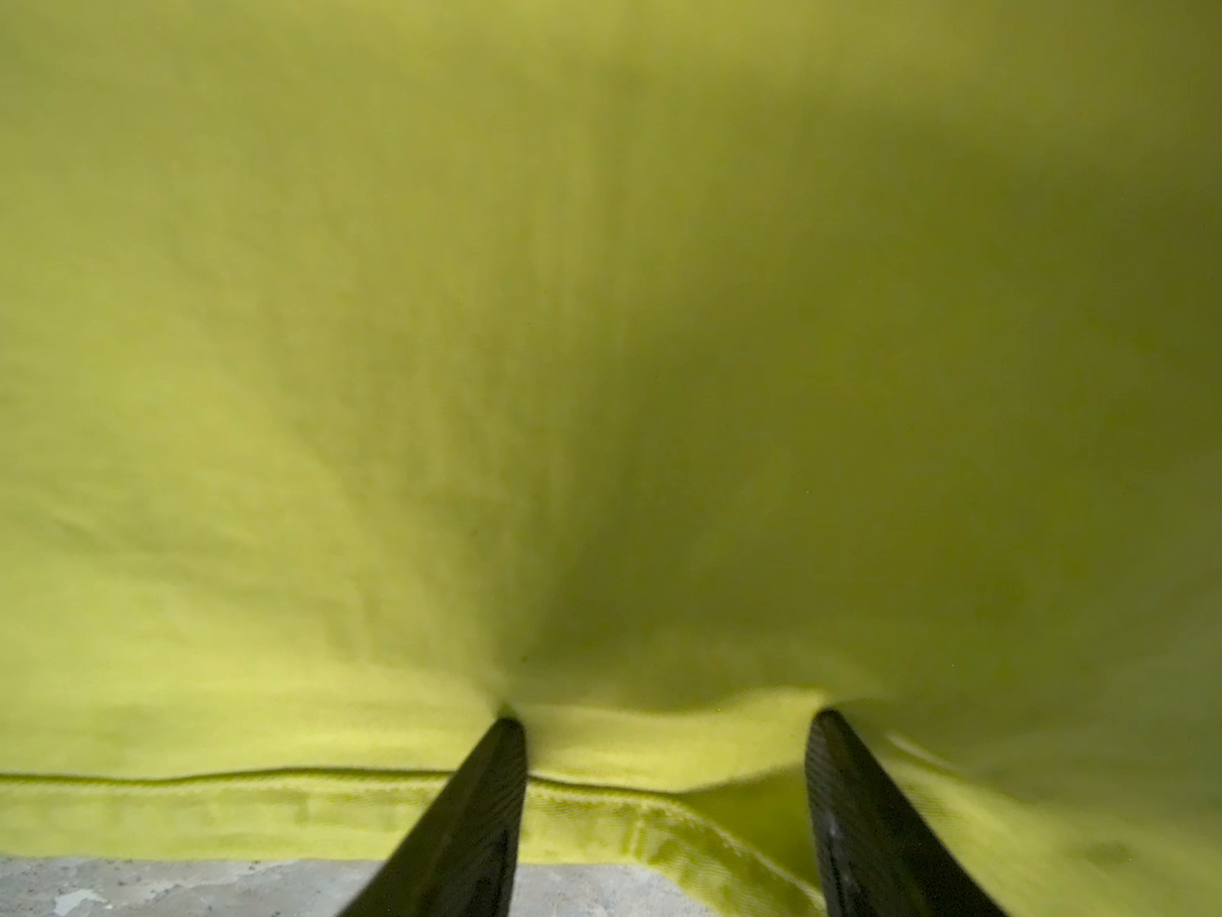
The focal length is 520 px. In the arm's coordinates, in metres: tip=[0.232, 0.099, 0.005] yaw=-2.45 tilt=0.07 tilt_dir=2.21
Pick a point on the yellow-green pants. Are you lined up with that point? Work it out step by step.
Yellow-green pants: pixel (460, 307)
Going straight down, the gripper lands at: (656, 744)
Offset right in the image ≈ -0.022 m
Offset up in the image ≈ 0.075 m
Image right, in the arm's axes = (cos(yaw), sin(yaw)) = (cos(-2.45), sin(-2.45)) = (-0.770, -0.638)
Image up, in the arm's axes = (-sin(yaw), cos(yaw)) = (0.638, -0.770)
Move = offset right × image right + offset up × image up = -0.022 × (-0.770, -0.638) + 0.075 × (0.638, -0.770) = (0.065, -0.044) m
Goal = tip + move = (0.232, 0.099) + (0.065, -0.044) = (0.297, 0.055) m
Distance to move = √(0.065² + (-0.044)²) = 0.078 m
Lined up (within 0.02 m)? 0.078 ≥ 0.02, so no
